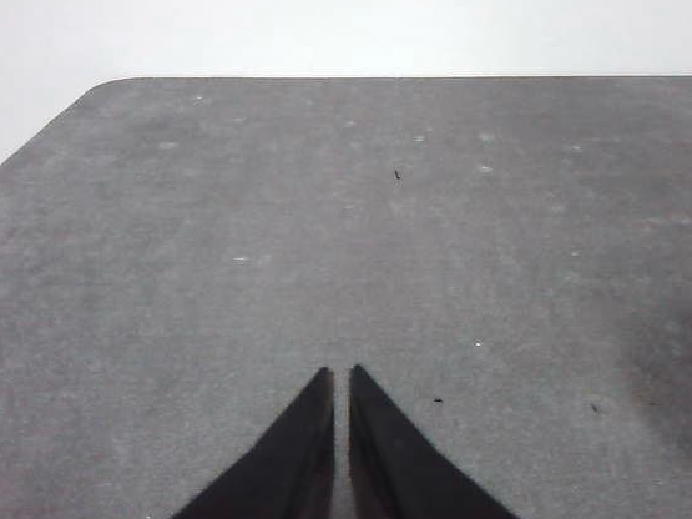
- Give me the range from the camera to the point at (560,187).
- 460 mm
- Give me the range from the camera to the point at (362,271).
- 362 mm
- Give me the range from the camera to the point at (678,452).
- 250 mm
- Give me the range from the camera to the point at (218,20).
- 664 mm
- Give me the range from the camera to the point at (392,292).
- 343 mm
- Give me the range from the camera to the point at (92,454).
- 248 mm
